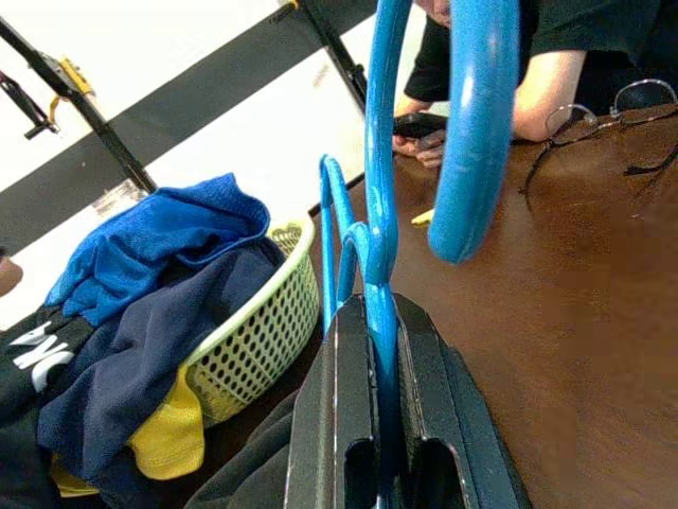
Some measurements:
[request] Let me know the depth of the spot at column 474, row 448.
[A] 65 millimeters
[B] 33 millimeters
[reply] A
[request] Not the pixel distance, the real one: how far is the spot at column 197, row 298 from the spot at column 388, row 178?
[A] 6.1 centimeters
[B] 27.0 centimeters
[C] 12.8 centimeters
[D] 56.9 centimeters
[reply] B
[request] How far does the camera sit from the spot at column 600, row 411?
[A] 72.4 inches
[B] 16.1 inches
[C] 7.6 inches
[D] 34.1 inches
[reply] C
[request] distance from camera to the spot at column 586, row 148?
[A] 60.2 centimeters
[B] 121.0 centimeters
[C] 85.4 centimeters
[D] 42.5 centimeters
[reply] D
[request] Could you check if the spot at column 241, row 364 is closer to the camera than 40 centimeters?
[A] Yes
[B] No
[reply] A
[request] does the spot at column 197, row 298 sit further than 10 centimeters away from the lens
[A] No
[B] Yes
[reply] B
